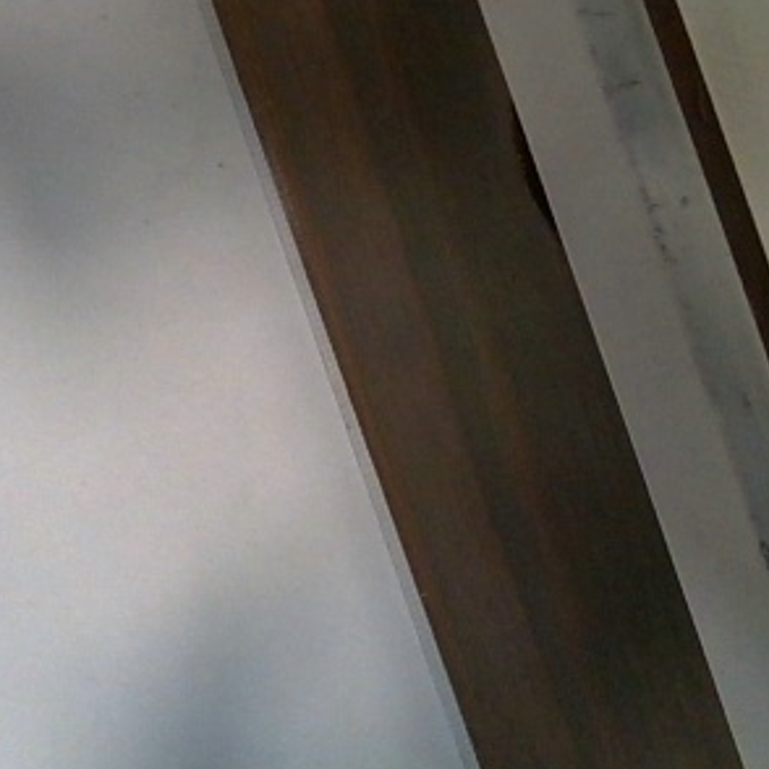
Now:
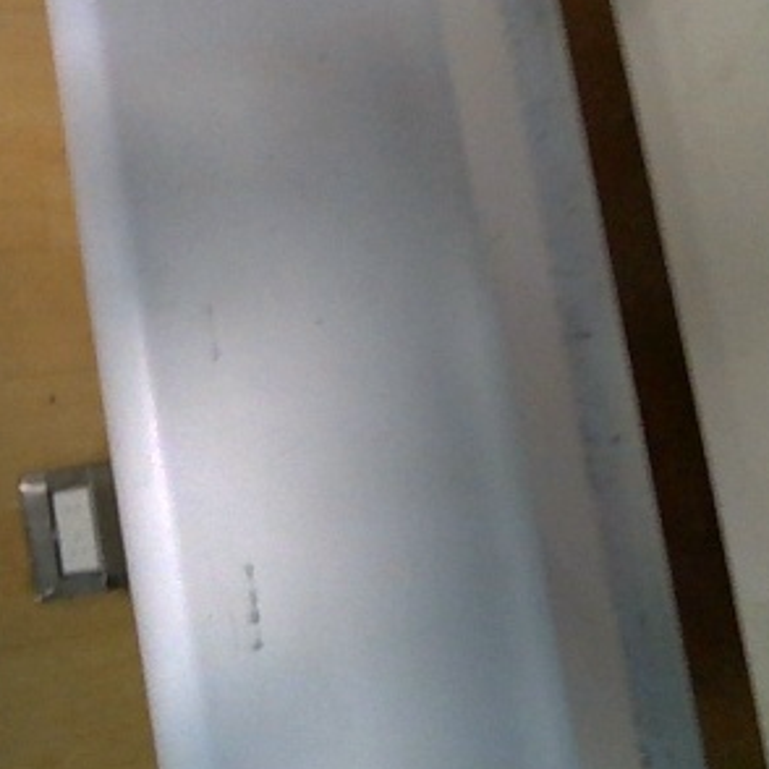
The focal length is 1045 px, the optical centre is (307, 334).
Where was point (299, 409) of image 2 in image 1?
out of view
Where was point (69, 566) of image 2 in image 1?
out of view
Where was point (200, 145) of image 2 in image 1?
out of view
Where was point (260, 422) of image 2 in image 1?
out of view
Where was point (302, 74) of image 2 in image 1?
out of view
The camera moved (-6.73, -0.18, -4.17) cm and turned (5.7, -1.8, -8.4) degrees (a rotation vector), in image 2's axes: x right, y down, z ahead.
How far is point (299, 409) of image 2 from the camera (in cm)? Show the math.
In image 1: out of view, so can't triangulate
Depth ≈ 26.6 cm
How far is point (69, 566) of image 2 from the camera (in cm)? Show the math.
In image 1: out of view, so can't triangulate
Depth ≈ 97.7 cm
